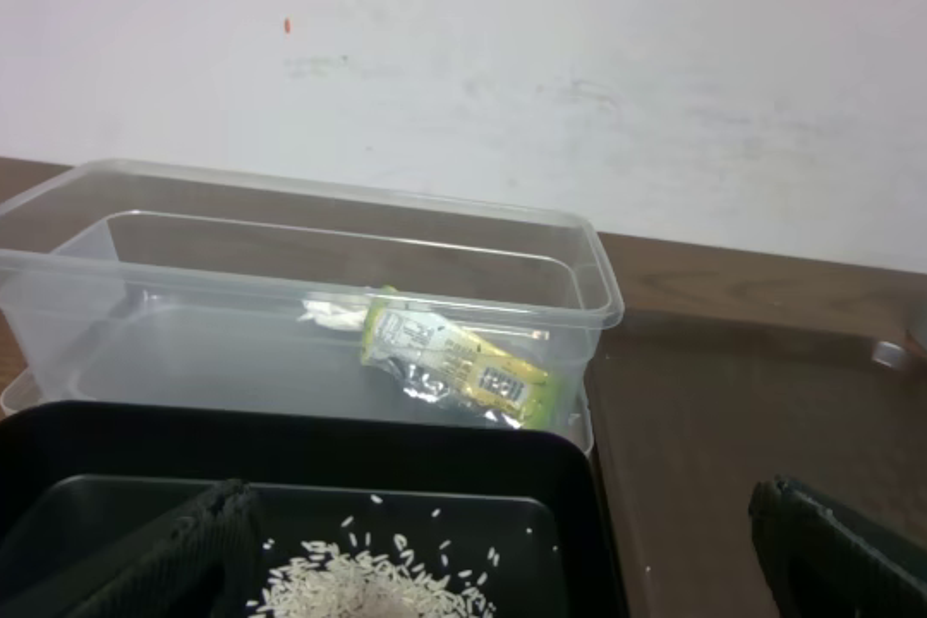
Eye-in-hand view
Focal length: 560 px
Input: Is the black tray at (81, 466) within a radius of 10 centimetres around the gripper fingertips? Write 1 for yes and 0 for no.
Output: 0
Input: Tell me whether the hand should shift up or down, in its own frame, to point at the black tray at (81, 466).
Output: down
